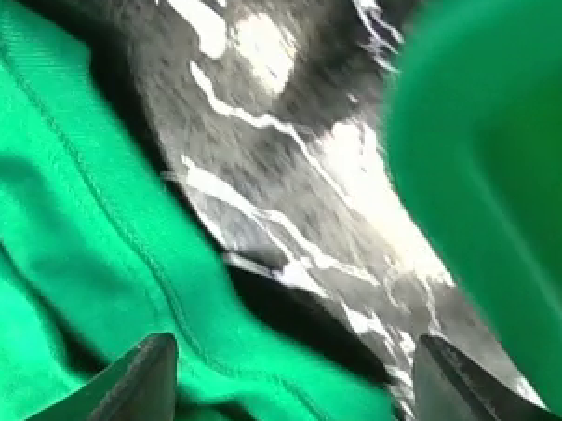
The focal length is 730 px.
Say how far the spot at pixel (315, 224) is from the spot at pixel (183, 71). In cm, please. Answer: approx 4.6 cm
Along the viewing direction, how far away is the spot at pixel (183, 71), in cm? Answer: Estimated at 16.0 cm.
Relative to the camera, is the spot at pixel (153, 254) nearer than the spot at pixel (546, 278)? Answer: Nope.
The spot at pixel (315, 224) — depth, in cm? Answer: That's 17.4 cm.
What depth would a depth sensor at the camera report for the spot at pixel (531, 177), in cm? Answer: It's about 9.4 cm away.
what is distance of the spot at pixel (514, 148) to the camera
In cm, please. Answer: Estimated at 9.1 cm.
